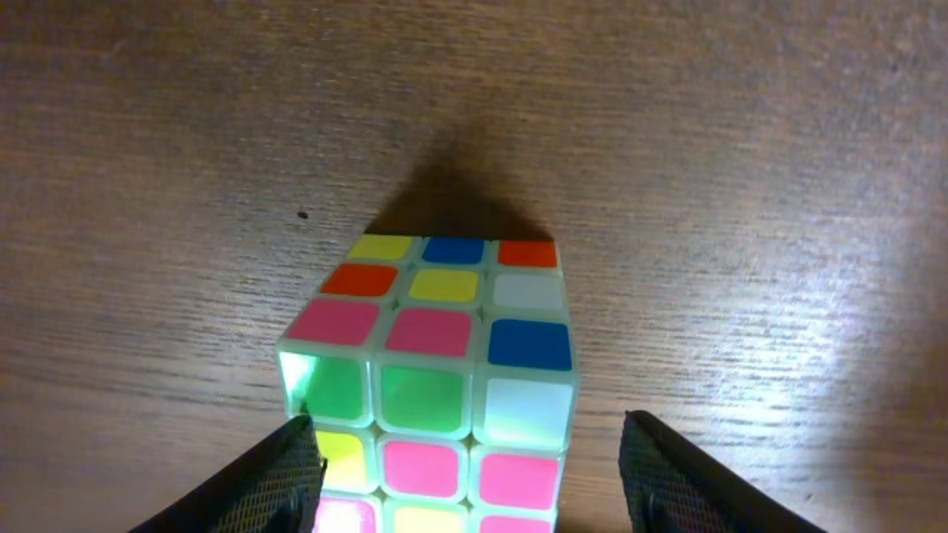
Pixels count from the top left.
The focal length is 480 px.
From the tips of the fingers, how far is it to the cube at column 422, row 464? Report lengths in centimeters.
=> ~1 cm
